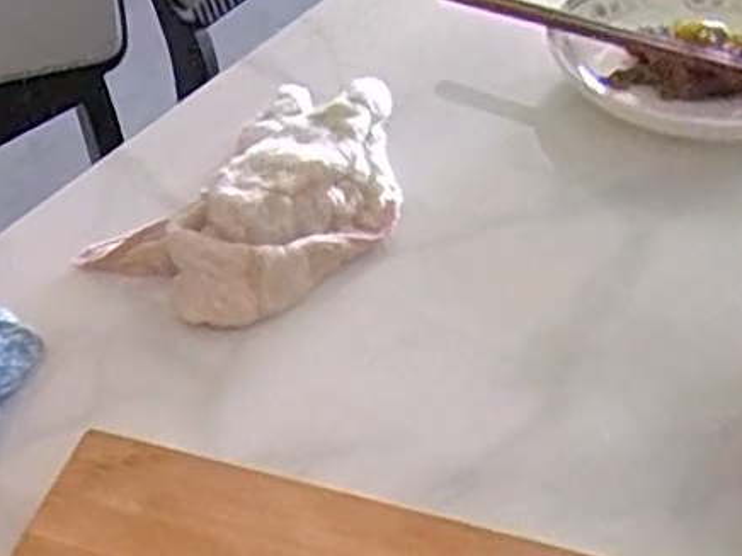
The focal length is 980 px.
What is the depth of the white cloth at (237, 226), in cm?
49.7
